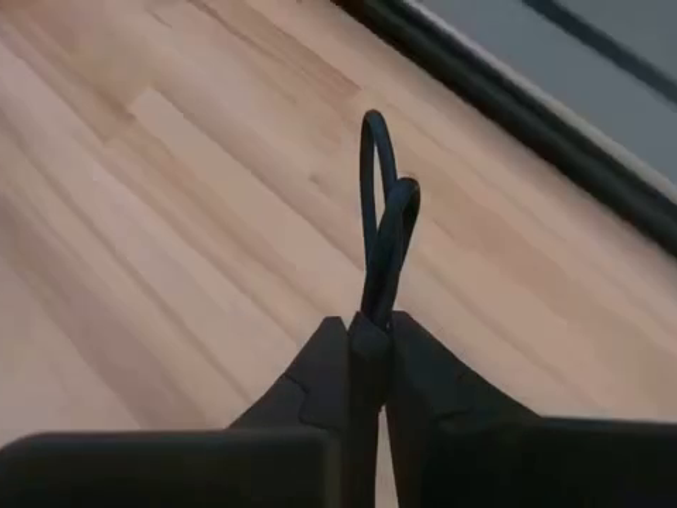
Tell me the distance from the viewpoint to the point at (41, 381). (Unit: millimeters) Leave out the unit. 246
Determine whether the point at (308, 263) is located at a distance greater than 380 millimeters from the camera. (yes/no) No
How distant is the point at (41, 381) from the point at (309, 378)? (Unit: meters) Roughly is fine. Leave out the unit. 0.24
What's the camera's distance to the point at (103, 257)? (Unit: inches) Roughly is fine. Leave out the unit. 11
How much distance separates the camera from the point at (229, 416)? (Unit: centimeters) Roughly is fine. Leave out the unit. 25
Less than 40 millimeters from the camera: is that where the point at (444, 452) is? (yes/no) No
